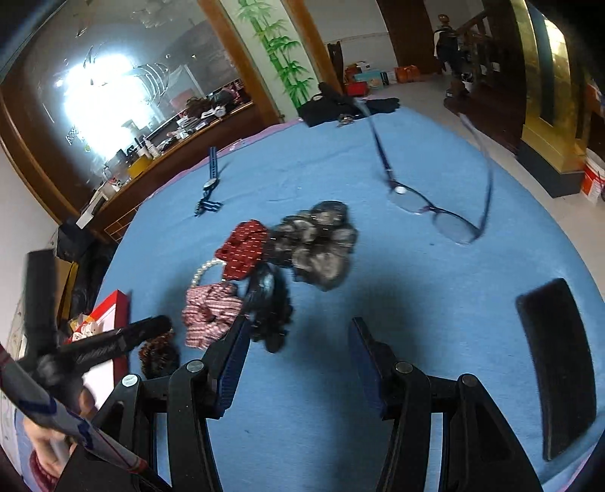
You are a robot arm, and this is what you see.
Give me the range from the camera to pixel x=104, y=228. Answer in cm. 98.5 cm from the camera.
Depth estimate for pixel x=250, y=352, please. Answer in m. Pixel x=250, y=352 sits about 0.220 m away.
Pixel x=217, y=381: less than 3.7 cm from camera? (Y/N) N
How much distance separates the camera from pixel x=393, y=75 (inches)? About 110.4 in from the camera.
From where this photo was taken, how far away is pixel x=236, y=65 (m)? Roughly 0.549 m.
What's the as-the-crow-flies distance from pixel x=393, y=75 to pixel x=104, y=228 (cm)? Somewhere around 448.2 cm.
